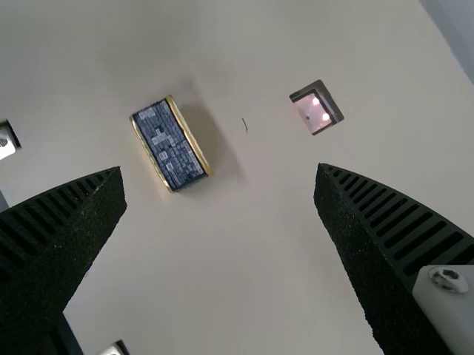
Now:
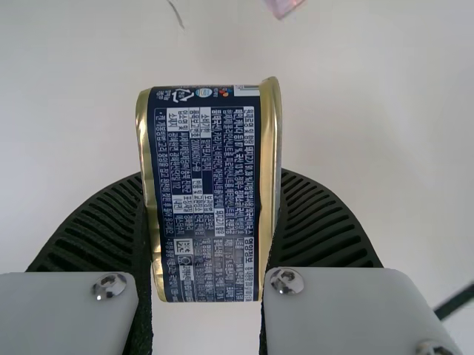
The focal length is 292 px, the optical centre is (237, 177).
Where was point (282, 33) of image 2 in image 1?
[312, 138]
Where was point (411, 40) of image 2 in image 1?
[402, 151]
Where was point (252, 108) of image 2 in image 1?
moved
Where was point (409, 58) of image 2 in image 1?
[401, 164]
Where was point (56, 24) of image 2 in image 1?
hidden
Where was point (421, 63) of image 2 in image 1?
[410, 168]
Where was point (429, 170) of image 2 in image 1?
hidden
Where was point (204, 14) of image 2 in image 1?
[260, 120]
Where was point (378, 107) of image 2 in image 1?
hidden
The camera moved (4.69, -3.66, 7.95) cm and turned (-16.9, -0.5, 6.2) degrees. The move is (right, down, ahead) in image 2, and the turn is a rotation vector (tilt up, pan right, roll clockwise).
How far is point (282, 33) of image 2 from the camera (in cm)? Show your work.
Match in image 1: (312, 138)
Lens distortion: small
With the camera's turn undone = (312, 138) rotated by (16.9, 0.5, -6.2) degrees = (312, 35)
Shift in x = 312 − 282 = 30 px
Pixels from centre = 312 − 237 = 75 px
Depth = (focal length × move right − pixels from centre × move ahead) / shift = (292 × 4.69 − 75 × 7.95) / 30 = (1369.48 − 596.25) / 30 = 773.23 / 30 = 25.8 cm
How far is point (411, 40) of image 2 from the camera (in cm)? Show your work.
Match in image 1: (402, 151)
Lens distortion: small
With the camera's turn undone = (402, 151) rotated by (16.9, 0.5, -6.2) degrees = (410, 39)
Shift in x = 410 − 411 = -1 px, too small to triangulate
Estimated depth ≈ 27.6 cm
